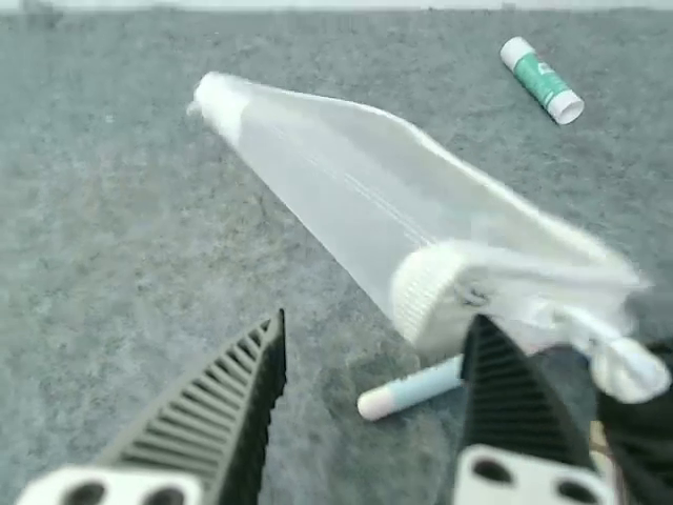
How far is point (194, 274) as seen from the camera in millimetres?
242

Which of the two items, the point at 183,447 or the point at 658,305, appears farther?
the point at 658,305

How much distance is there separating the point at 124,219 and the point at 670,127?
1.064ft

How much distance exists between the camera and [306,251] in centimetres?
24.6

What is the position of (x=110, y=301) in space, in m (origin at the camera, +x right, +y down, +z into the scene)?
(-0.112, 0.020, 0.235)

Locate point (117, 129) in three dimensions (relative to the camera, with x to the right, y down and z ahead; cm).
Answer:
(-14.0, -8.2, 30.2)

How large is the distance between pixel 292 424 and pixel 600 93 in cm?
28.3

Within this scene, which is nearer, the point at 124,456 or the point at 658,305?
the point at 124,456

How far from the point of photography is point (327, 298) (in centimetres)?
23.1

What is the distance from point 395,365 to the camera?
21.2 centimetres

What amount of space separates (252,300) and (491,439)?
6.52 inches

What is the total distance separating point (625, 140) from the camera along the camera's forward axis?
283 mm

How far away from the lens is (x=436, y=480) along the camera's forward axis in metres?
0.19

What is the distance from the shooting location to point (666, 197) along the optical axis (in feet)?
0.84

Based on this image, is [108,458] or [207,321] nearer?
[108,458]

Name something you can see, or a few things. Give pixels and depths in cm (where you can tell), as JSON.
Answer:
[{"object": "green-and-white glue stick", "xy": [542, 81]}, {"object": "pale blue pen", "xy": [410, 387], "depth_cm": 20.1}]

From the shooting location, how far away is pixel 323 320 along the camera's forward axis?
22.5 centimetres

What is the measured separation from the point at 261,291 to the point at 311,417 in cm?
6.8
